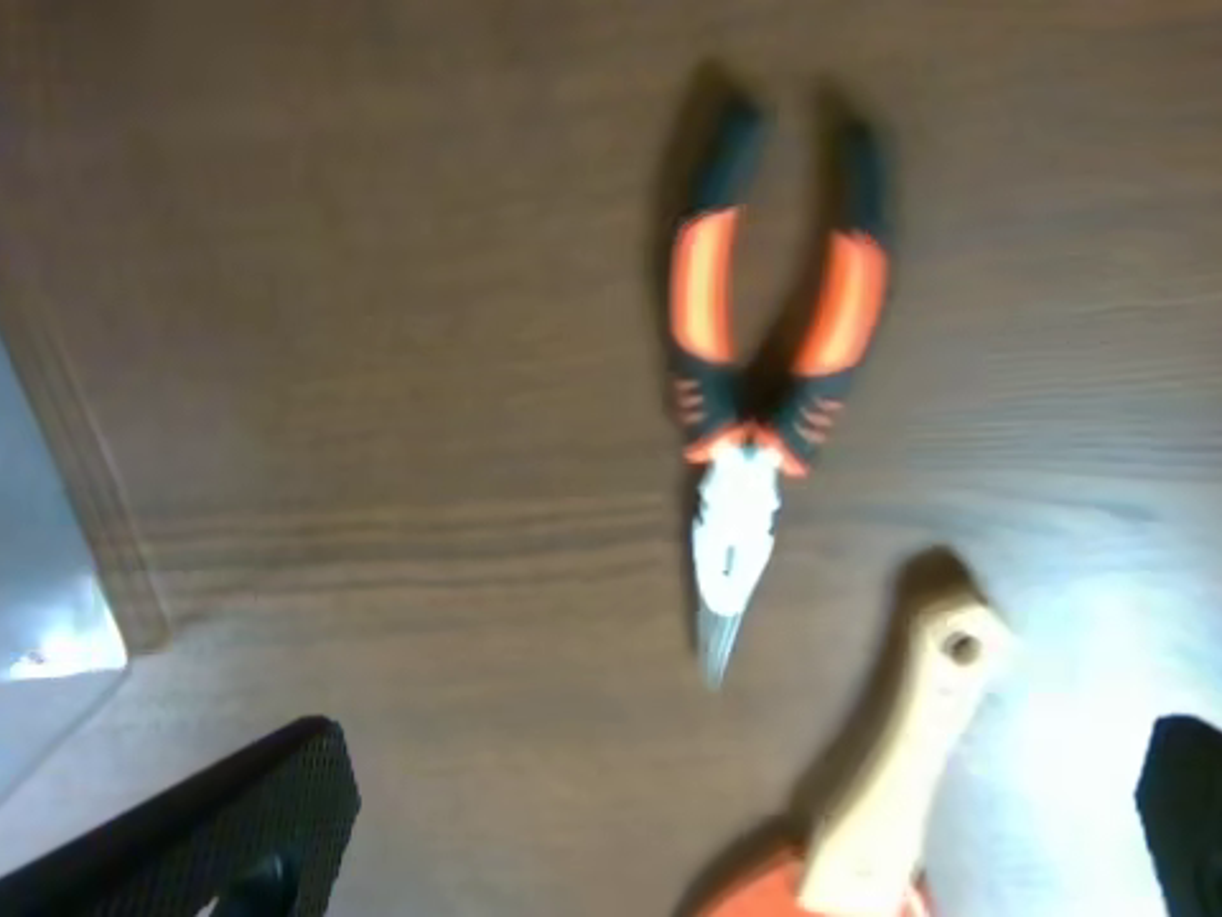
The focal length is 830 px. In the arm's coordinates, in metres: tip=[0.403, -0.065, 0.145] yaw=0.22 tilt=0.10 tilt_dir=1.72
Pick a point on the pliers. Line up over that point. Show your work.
Pliers: at (757, 447)
Spot straight below the gripper: (735, 421)
Offset right in the image: about 0.006 m
Offset up in the image: about -0.007 m
Image right, in the arm's axes = (cos(yaw), sin(yaw)) = (cos(0.22), sin(0.22)) = (0.976, 0.218)
Image up, in the arm's axes = (-sin(yaw), cos(yaw)) = (-0.218, 0.976)
Move = offset right * image right + offset up * image up = 0.006 * (0.976, 0.218) + (-0.007) * (-0.218, 0.976) = (0.007, -0.006) m
Target = tip + move = (0.403, -0.065) + (0.007, -0.006) = (0.410, -0.071) m
Length of the move = sqrt(0.007^2 + (-0.006)^2) = 0.009 m
Already lined up (within 0.02 m)? 0.009 < 0.02, so yes
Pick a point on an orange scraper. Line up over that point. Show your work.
Orange scraper: at (849, 877)
Spot straight below the gripper: (735, 421)
Offset right in the image: about 0.038 m
Offset up in the image: about -0.160 m
Image right, in the arm's axes = (cos(yaw), sin(yaw)) = (cos(0.22), sin(0.22)) = (0.976, 0.218)
Image up, in the arm's axes = (-sin(yaw), cos(yaw)) = (-0.218, 0.976)
Move = offset right * image right + offset up * image up = 0.038 * (0.976, 0.218) + (-0.160) * (-0.218, 0.976) = (0.072, -0.148) m
Target = tip + move = (0.403, -0.065) + (0.072, -0.148) = (0.475, -0.213) m
Length of the move = sqrt(0.072^2 + (-0.148)^2) = 0.165 m
Already lined up (within 0.02 m)? 0.165 >= 0.02, so no
